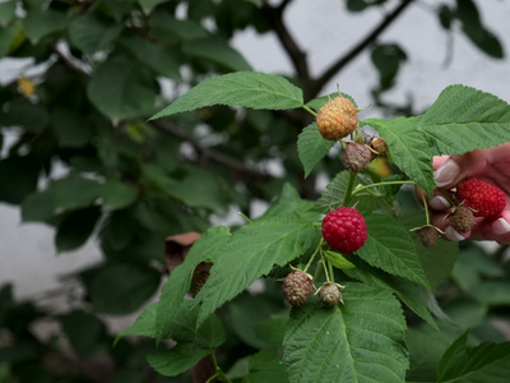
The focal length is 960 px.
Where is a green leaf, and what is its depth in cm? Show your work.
Location: (239, 93)
Edges: (151, 118), (301, 90)
Span in pixels = sqrt((301 - 151)**2 + (118 - 90)**2) = 153 px
Real span ~ 6.7 cm
Distance from the camera = focal length * real span / span in pixels = 960 * 6.7 / 153 = 42.0 cm
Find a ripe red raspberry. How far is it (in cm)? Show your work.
Location: (481, 198)
Edges: (458, 187), (504, 208)
Span in pixels = sqrt((504 - 458)**2 + (208 - 187)**2) = 51 px
Real span ~ 2.5 cm
Distance from the camera = focal length * real span / span in pixels = 960 * 2.5 / 51 = 47.1 cm
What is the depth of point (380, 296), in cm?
39.9
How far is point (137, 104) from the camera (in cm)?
69.1
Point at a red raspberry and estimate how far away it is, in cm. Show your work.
Location: (344, 230)
Edges: (329, 213), (361, 247)
Span in pixels = sqrt((361 - 329)**2 + (247 - 213)**2) = 47 px
Real span ~ 1.9 cm
Distance from the camera = focal length * real span / span in pixels = 960 * 1.9 / 47 = 38.8 cm
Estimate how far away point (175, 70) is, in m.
0.69
